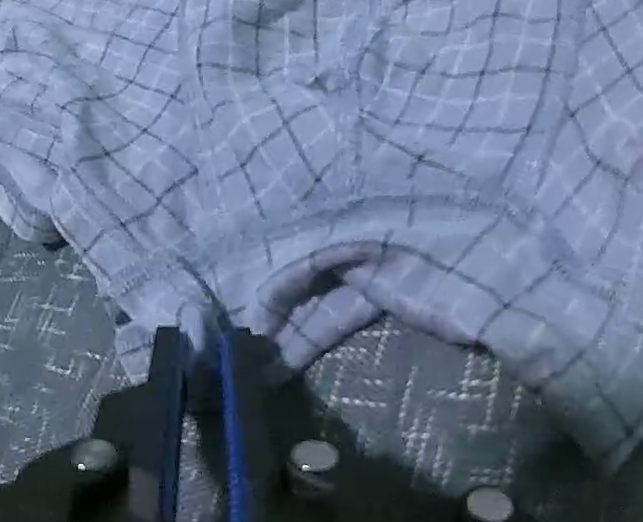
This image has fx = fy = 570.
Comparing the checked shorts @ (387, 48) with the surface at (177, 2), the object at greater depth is the surface at (177, 2).
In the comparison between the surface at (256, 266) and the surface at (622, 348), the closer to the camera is the surface at (622, 348).
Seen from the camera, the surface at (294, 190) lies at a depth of 5.1 inches.
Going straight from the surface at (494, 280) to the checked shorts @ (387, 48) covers 2.8 inches.
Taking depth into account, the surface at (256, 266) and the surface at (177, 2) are 4.1 inches apart.
